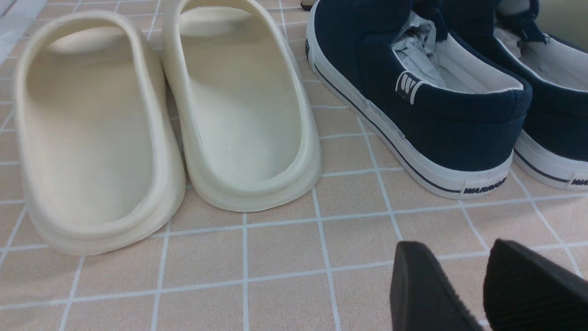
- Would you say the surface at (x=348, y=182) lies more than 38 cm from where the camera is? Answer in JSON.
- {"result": false}
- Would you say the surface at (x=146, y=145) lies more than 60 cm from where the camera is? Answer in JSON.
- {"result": false}
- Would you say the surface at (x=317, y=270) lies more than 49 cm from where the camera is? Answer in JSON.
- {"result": false}
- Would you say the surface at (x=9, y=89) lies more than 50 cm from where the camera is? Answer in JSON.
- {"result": false}
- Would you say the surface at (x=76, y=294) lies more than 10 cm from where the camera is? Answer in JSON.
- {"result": true}
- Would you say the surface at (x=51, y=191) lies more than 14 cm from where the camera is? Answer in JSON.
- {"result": true}
